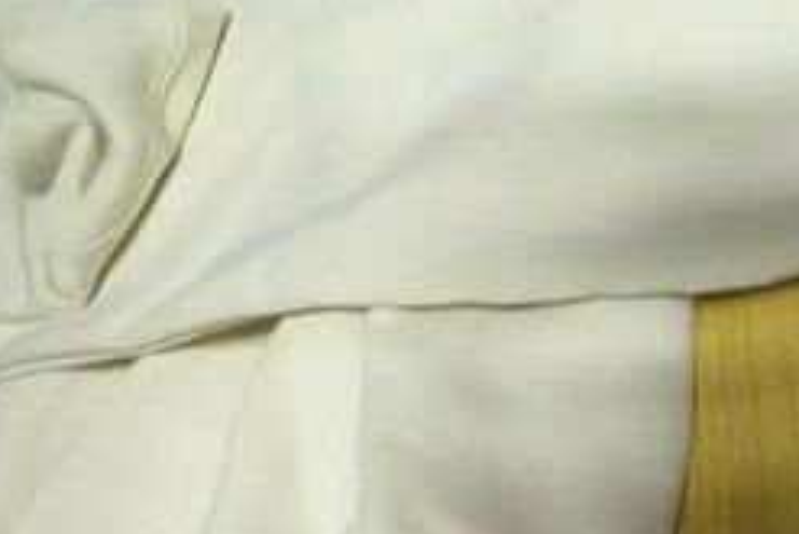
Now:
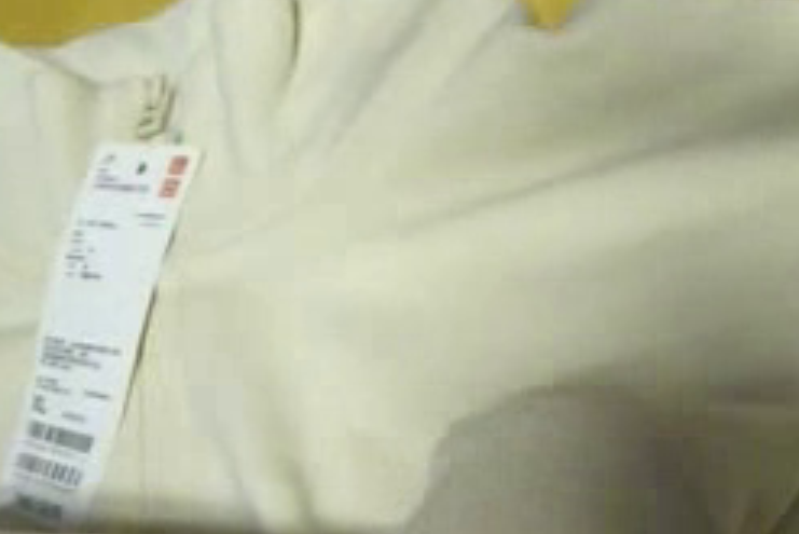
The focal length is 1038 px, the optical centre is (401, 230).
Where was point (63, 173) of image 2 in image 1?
out of view
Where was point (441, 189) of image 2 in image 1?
out of view
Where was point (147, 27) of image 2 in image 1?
out of view
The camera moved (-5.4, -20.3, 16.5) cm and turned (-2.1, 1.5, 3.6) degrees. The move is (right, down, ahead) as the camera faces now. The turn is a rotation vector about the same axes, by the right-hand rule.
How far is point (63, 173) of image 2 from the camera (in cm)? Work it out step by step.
In image 1: out of view, so can't triangulate
Estimated depth ≈ 30.6 cm
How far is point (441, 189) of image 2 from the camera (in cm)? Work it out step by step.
In image 1: out of view, so can't triangulate
Estimated depth ≈ 24.3 cm
